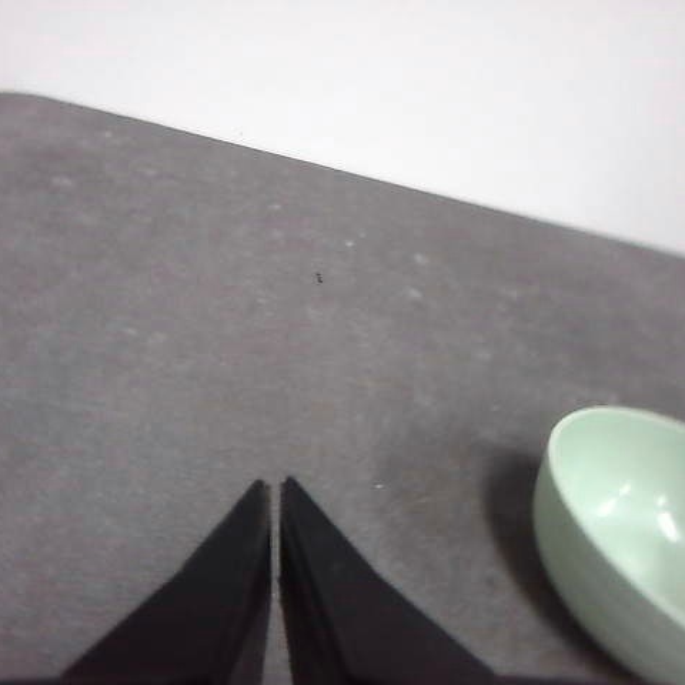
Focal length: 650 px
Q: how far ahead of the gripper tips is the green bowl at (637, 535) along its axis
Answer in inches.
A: about 6.0 in
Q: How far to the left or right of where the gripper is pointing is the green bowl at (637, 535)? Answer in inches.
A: 6.7 in right
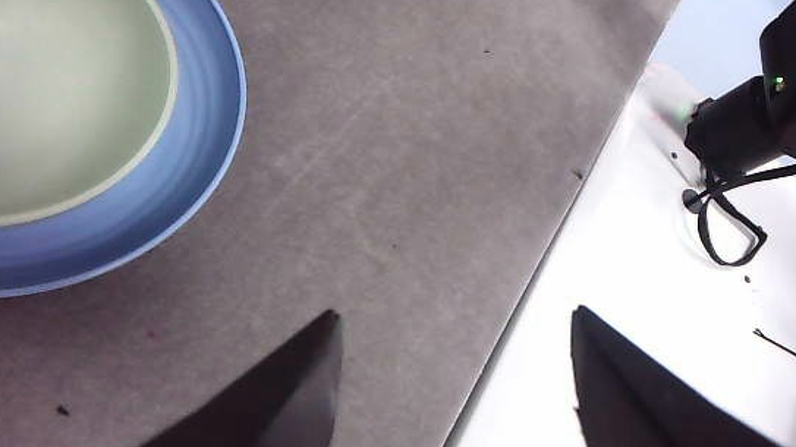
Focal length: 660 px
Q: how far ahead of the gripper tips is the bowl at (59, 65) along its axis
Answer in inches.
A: about 8.5 in
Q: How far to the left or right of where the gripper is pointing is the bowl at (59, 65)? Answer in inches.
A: 7.7 in left
